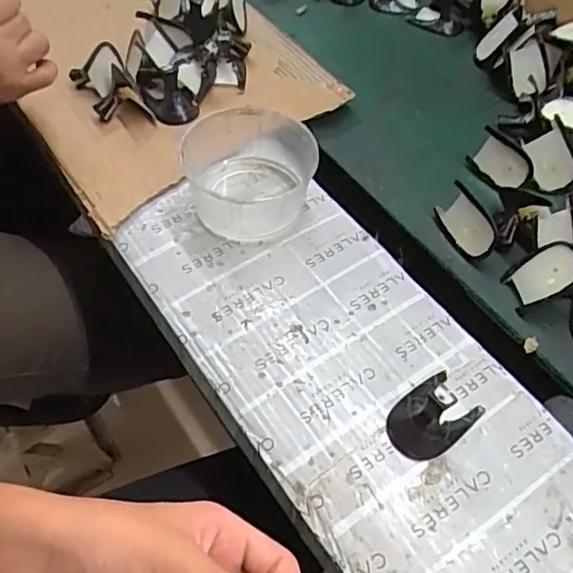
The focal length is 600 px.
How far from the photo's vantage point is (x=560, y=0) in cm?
69.5

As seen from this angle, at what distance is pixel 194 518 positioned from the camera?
0.30 metres

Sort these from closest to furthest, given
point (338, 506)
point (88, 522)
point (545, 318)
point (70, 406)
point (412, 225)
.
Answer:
1. point (88, 522)
2. point (338, 506)
3. point (545, 318)
4. point (412, 225)
5. point (70, 406)

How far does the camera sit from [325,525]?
403 millimetres

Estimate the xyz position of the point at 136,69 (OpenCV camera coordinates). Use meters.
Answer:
(-0.163, -0.236, 0.647)

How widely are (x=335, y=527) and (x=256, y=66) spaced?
504mm

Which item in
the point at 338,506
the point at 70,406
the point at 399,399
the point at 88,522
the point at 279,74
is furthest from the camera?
the point at 70,406

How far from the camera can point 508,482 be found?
0.42 metres

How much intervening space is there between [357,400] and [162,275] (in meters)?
0.20

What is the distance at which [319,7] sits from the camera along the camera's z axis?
817 mm

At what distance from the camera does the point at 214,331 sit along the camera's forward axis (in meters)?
0.48

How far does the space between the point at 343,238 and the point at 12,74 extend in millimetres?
331

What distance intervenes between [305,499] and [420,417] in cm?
10.0

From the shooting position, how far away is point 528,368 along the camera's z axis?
50.9 cm

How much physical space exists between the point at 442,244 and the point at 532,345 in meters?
0.13

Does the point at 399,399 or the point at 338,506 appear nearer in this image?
the point at 338,506

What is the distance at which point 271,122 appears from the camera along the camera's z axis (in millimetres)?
561

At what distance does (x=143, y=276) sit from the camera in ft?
1.70

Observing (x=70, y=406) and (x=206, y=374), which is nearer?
(x=206, y=374)

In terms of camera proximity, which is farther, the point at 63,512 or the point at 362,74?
the point at 362,74

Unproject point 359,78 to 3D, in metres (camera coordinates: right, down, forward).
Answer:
(0.092, -0.263, 0.753)

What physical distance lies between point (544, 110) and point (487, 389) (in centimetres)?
32.7

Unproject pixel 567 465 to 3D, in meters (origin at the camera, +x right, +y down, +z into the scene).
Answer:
(0.203, 0.130, 0.431)
